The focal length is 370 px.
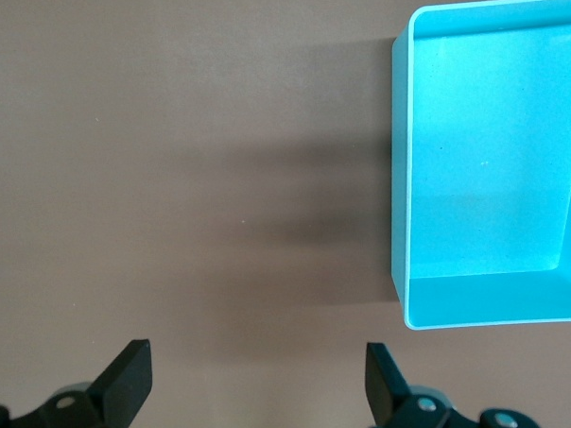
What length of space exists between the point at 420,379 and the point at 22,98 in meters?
0.645

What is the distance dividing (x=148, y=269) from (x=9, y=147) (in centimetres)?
22.7

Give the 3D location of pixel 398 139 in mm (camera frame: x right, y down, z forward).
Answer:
(121, -80, 393)

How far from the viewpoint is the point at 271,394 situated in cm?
54.5

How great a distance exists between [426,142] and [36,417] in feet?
1.433

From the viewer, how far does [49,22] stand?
0.410m

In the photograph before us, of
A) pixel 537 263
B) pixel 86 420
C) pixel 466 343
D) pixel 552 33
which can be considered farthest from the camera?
pixel 466 343

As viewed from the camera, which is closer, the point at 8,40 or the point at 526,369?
the point at 8,40

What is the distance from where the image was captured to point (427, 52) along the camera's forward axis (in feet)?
1.345

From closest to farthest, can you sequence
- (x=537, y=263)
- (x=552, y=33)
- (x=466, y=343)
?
(x=552, y=33)
(x=537, y=263)
(x=466, y=343)

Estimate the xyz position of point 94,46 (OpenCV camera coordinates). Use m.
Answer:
(-0.218, -0.191, 0.416)

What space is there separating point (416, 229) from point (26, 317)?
21.99 inches

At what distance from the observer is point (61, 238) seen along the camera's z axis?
484 mm

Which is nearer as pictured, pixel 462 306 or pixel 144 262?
pixel 462 306

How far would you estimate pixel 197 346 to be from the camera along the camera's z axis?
1.722 ft

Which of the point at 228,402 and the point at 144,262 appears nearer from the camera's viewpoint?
the point at 144,262

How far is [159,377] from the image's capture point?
1.781 ft

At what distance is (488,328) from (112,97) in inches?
22.60

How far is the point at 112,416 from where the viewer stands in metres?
0.116

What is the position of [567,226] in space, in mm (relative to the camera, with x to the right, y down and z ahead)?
(357, 16, 458)

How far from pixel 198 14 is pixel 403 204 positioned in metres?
0.304

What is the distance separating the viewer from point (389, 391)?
11.4 cm

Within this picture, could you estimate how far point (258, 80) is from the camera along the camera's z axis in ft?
1.382
